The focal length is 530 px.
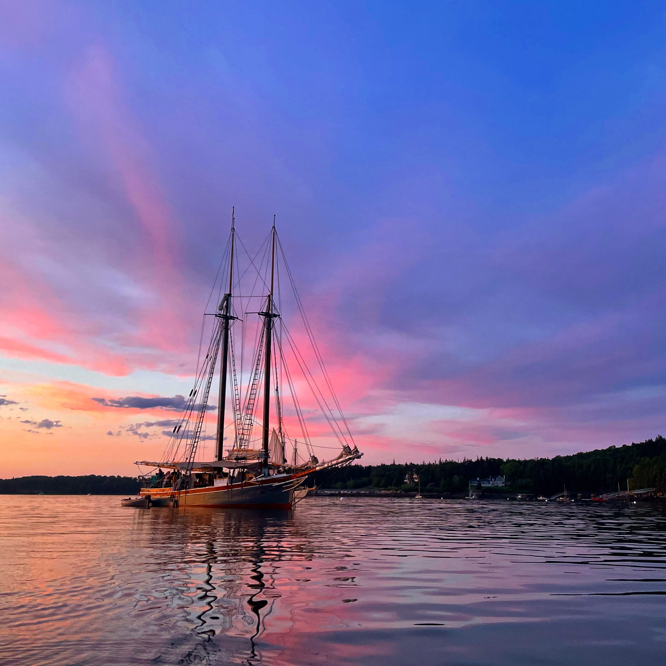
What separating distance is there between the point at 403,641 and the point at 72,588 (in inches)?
440

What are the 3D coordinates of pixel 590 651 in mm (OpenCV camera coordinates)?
(4958, 6131, 10258)

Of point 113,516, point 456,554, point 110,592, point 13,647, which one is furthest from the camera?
point 113,516

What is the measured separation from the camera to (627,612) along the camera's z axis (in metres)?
13.6

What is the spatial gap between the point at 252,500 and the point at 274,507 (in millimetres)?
3129

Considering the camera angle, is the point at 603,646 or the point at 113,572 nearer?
the point at 603,646

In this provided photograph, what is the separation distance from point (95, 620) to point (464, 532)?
3687 cm

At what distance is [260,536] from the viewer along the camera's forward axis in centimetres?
3547

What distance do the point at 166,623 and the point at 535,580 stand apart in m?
12.8

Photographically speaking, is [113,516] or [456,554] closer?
[456,554]

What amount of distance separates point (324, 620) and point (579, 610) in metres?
6.66

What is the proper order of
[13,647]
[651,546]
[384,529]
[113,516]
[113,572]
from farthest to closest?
[113,516] → [384,529] → [651,546] → [113,572] → [13,647]

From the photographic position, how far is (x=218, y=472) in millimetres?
79562

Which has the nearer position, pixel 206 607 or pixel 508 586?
pixel 206 607

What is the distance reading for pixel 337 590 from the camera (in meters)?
16.1

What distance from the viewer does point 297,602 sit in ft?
46.8

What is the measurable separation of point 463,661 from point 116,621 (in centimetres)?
769

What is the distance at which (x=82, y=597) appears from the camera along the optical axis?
49.3 ft

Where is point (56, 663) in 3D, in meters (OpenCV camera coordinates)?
(-4.68, 5.60, 9.02)

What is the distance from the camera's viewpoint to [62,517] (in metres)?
66.7

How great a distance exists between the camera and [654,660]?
9672 mm

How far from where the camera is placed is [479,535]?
39938 mm

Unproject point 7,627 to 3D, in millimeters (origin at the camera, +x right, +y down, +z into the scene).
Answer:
(-7068, 6389, 11570)
